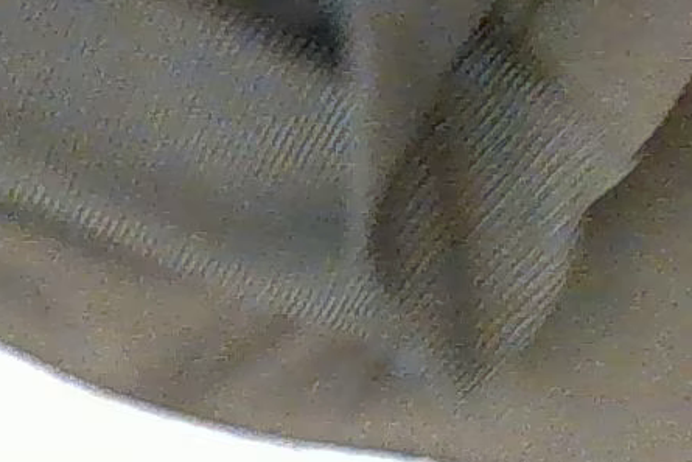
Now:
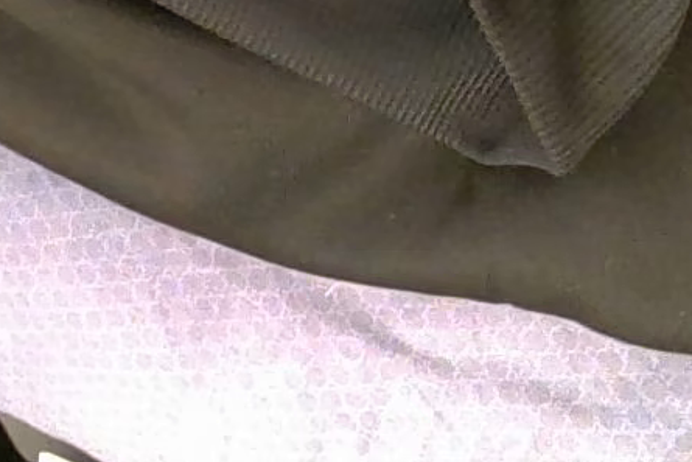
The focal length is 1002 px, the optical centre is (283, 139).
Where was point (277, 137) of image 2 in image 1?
[199, 326]
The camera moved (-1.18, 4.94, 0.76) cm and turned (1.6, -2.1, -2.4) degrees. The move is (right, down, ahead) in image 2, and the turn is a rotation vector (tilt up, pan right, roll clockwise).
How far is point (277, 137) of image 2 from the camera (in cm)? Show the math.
In image 1: (199, 326)
Lens distortion: small
Without the rotation = (199, 326) rotated by (-1.6, 2.1, 2.4) degrees = (227, 352)
Shift in y = 352 - 137 = 215 px
Pixels from centre = 352 - 139 = 213 px
Depth = (focal length * move down - pixels from centre * move ahead) / shift = (1002 * 4.94 - 213 * 0.76) / 215 = (4949.88 - 161.88) / 215 = 4788 / 215 = 22.3 cm
